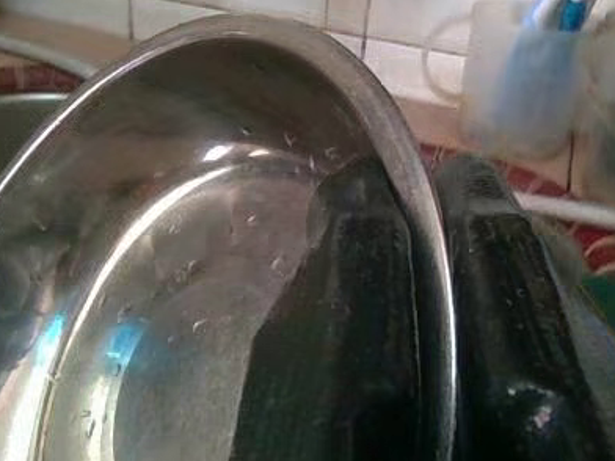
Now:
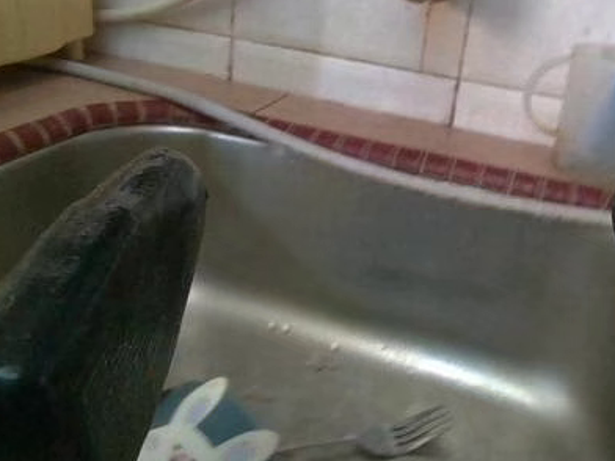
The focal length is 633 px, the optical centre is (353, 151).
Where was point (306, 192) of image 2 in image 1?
hidden
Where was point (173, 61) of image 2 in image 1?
[71, 17]
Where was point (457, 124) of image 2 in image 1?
hidden
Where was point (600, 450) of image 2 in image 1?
hidden
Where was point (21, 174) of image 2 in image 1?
out of view
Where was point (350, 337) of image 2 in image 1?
hidden
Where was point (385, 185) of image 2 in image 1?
hidden
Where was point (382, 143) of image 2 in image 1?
hidden
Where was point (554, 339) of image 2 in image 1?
hidden
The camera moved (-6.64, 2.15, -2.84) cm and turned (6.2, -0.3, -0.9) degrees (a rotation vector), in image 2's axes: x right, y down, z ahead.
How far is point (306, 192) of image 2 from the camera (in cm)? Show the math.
Same point in image 1: hidden, so can't triangulate
Depth by eye ≈ 43.0 cm
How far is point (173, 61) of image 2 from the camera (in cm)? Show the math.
Same point in image 1: (71, 17)
Lens distortion: small
Without the rotation = (71, 17) rotated by (-6.2, 0.3, 0.9) degrees = (81, 83)
Shift in x = 81 − 173 = -92 px
Pixels from centre = 81 − 353 = -272 px
Depth = (focal length × move right − pixels from centre × move ahead) ÷ shift = (633 × (-6.64) − (-272) × (-2.84)) ÷ (-92) = (-4203.12 − 772.48) ÷ (-92) = -4975.6 ÷ (-92) = 54.1 cm
